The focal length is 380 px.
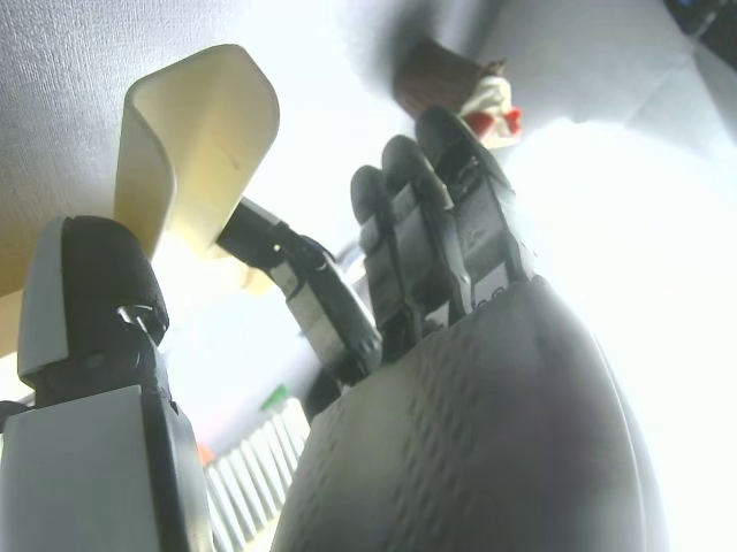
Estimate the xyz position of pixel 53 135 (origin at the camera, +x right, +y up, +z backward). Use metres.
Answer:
(-0.108, 0.050, -0.117)

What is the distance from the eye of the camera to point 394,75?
0.797 ft

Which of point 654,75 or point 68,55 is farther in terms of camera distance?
point 654,75

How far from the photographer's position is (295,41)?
167 millimetres

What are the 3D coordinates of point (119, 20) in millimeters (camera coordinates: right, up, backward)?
(-82, 82, -110)

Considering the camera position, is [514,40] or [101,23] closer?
[101,23]

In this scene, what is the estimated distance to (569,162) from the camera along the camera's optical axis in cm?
30.0

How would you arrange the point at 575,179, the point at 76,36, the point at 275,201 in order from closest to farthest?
the point at 76,36 < the point at 275,201 < the point at 575,179

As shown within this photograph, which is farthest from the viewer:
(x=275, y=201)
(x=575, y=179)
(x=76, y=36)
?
(x=575, y=179)

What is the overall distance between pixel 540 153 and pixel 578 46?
7.7 cm

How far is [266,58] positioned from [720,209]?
29.3 cm

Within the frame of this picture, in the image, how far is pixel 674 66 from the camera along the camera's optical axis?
0.233 meters

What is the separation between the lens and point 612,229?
0.307 metres

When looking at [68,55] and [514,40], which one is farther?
[514,40]

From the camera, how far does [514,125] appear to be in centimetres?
23.9

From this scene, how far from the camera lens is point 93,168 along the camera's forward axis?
13.5 cm

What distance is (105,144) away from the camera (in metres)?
0.132

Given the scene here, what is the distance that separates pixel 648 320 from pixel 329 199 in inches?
11.28

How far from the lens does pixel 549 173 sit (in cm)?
31.5

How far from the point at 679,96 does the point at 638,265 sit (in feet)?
0.412

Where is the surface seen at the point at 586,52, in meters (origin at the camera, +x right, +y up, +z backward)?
(0.131, 0.165, -0.256)

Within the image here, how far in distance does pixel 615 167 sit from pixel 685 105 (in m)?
0.055

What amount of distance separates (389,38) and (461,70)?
4.6cm
